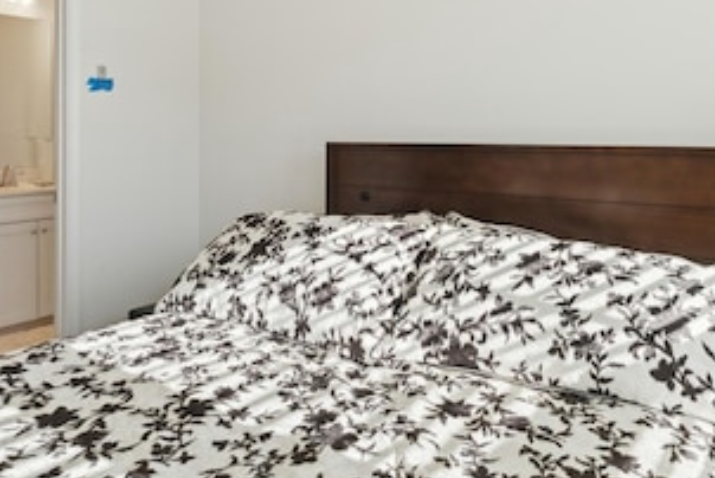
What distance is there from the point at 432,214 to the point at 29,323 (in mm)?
3097

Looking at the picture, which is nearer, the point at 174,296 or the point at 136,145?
the point at 174,296

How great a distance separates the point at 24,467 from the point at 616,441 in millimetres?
1082

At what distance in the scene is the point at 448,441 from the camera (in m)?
1.37

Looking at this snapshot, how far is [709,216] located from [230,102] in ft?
7.25

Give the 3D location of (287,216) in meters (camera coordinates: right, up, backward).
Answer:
(-0.25, 0.09, -2.45)

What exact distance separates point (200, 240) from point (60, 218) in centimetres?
77

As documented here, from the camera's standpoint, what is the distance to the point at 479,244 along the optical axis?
1956 mm

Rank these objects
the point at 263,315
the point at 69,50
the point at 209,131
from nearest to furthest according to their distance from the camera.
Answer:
the point at 263,315 → the point at 69,50 → the point at 209,131

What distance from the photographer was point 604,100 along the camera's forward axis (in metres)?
2.27

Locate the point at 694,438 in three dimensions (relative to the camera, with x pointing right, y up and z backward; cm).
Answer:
(66, -38, -142)

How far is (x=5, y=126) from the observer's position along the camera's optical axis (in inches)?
180

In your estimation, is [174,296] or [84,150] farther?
[84,150]

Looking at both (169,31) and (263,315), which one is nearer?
(263,315)

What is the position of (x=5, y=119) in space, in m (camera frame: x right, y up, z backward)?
(-2.39, 0.82, -4.57)

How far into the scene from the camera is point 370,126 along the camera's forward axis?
112 inches

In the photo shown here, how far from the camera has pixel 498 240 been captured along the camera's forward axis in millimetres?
1967

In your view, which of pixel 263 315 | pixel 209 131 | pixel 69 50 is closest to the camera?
pixel 263 315

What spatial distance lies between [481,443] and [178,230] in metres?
2.47

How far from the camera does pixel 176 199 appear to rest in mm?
3470

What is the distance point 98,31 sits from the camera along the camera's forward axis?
9.84ft

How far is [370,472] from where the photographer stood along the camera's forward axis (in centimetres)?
125

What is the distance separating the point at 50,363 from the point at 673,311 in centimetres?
153
